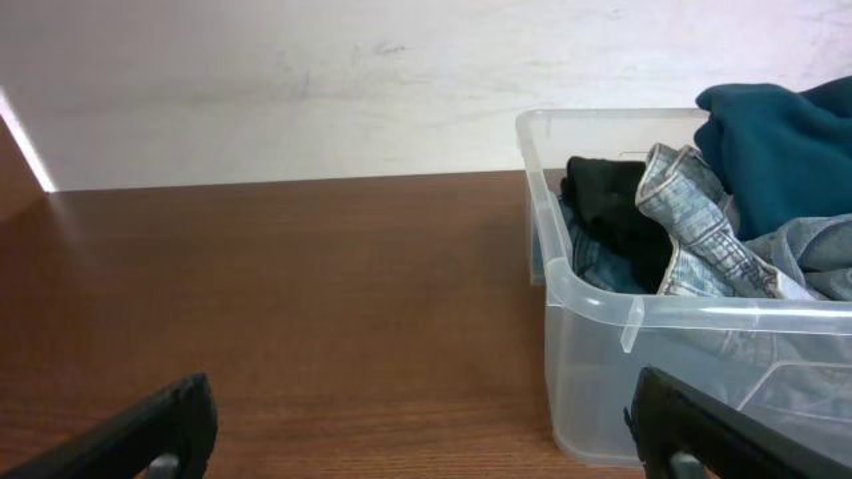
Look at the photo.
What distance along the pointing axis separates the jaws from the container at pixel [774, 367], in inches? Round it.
3 in
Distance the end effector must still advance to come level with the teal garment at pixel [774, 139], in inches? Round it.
9 in
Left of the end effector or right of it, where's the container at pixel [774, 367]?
right
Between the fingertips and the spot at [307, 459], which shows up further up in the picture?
the fingertips
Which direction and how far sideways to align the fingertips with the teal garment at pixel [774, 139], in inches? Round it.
right: 9 in
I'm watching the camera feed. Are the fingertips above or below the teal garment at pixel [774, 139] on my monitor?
below
